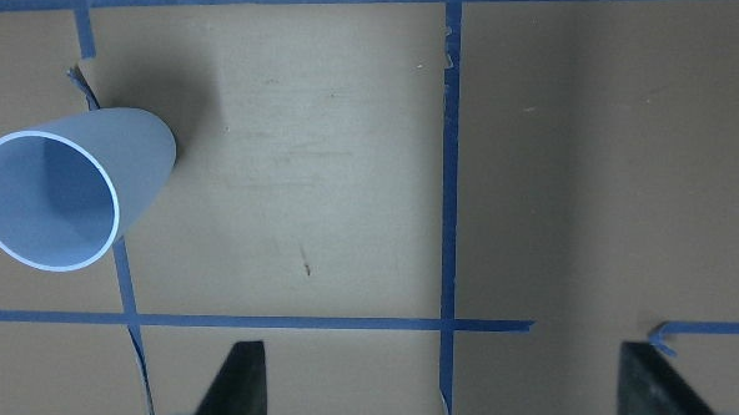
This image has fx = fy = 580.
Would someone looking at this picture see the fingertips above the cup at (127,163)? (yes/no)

no

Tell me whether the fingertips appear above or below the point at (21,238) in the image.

below

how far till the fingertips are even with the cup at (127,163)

roughly 16.2cm

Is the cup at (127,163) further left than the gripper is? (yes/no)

yes

